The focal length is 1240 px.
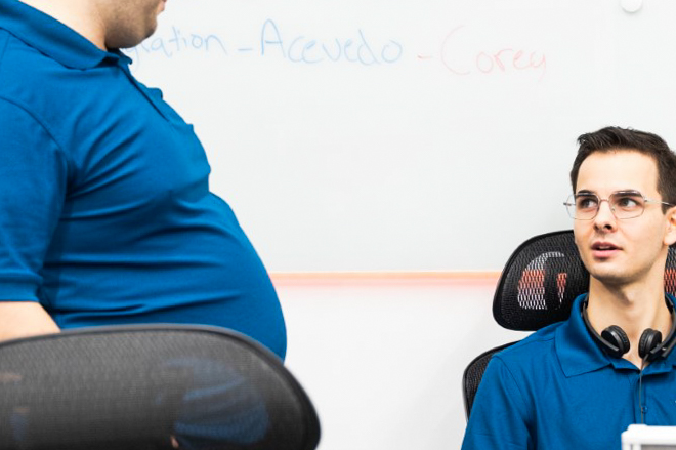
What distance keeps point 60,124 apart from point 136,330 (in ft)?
1.53

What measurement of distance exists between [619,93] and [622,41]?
110 millimetres

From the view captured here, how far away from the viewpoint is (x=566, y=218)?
8.70 ft

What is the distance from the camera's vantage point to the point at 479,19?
262 centimetres

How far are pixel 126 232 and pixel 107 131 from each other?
0.14 metres

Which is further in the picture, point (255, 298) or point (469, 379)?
point (469, 379)

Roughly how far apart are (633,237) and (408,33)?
71cm

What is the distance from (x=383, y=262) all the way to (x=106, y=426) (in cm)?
148

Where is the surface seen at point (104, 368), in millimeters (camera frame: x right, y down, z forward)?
(-231, 142, 1228)

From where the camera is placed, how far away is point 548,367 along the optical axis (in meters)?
2.20

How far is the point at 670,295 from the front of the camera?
2299mm

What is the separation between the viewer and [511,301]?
2.27 m

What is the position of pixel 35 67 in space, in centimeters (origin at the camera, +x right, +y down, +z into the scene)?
(-40, -21, 163)

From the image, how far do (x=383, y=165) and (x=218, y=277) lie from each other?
97 centimetres

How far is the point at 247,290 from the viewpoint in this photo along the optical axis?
5.80 feet

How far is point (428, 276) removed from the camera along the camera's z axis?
2.66 meters

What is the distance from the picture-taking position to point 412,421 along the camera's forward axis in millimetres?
2689

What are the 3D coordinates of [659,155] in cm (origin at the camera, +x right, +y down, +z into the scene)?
(60, -13, 231)

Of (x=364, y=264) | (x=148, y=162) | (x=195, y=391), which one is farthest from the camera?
(x=364, y=264)

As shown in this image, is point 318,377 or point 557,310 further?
point 318,377

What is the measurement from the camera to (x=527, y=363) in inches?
86.6

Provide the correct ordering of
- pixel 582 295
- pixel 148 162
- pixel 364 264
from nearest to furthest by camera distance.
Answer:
pixel 148 162 < pixel 582 295 < pixel 364 264

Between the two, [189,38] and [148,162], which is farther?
[189,38]
